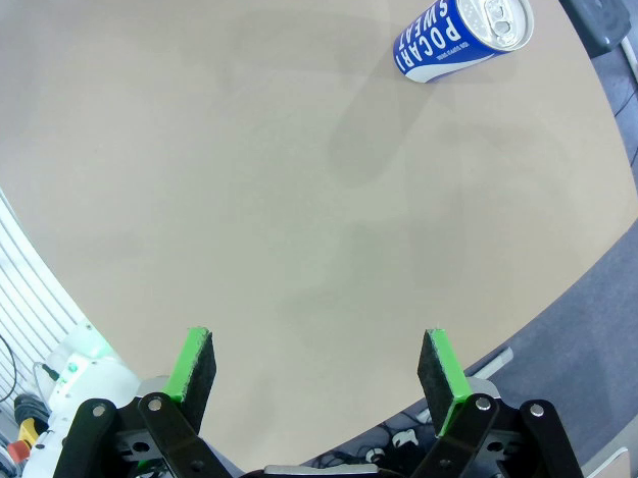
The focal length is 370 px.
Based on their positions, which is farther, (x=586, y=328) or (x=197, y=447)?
(x=586, y=328)

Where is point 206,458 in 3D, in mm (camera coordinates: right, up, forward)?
(-25, -49, 70)

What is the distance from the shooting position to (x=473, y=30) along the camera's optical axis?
0.165 metres

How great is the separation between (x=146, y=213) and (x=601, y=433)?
2740mm

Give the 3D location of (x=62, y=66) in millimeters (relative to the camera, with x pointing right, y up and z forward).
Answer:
(-239, 163, 259)

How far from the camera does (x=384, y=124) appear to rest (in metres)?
0.300

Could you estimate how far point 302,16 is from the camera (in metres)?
0.272

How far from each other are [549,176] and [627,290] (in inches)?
67.10

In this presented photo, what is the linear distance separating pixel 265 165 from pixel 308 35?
0.117 m

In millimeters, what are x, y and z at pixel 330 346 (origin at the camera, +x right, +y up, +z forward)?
(11, -103, 346)

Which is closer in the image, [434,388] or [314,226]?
[434,388]

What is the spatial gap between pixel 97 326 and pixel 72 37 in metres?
0.287

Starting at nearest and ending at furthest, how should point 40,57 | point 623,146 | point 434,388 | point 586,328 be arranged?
1. point 434,388
2. point 40,57
3. point 623,146
4. point 586,328

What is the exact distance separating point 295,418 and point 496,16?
0.397 metres

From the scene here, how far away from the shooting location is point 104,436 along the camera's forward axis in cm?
7.4

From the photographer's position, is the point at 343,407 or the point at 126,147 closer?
the point at 126,147

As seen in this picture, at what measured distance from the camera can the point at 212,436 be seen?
1.197ft

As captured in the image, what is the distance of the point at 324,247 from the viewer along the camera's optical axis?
32.1 centimetres

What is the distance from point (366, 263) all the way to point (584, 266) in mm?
268

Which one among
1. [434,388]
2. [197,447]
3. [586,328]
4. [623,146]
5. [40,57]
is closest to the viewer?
[197,447]

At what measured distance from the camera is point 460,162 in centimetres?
31.3

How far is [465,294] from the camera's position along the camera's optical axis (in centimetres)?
34.5

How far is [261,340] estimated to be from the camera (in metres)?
0.339
